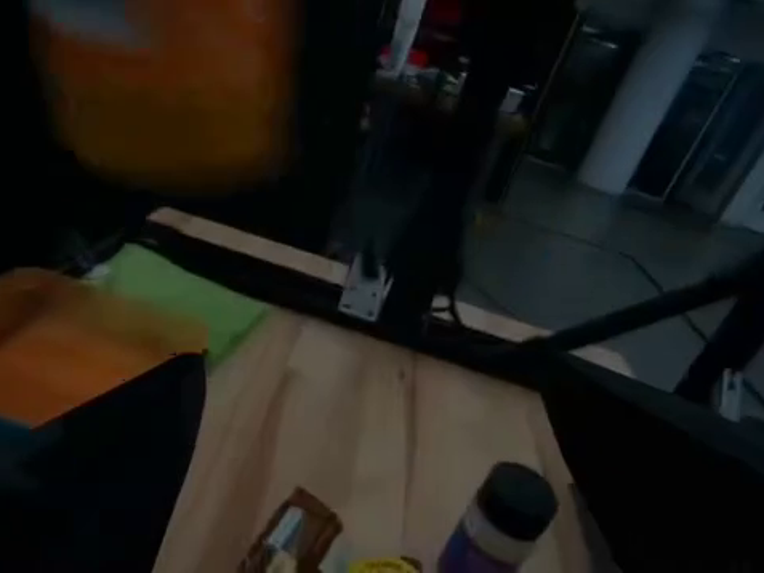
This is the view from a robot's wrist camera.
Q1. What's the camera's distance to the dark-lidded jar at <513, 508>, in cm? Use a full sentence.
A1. Along the camera's viewing axis, the dark-lidded jar at <513, 508> is 31.4 centimeters out.

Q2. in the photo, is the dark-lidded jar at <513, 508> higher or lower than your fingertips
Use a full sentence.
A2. In the photo, the dark-lidded jar at <513, 508> appears lower than the fingertips.

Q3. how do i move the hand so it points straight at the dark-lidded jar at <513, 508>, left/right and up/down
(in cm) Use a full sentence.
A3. Before approaching the dark-lidded jar at <513, 508>, the arm must first move 9.9 centimeters to the right and 17.7 centimeters down.

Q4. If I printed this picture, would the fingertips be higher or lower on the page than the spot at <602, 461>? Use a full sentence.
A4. The fingertips are higher in the picture.

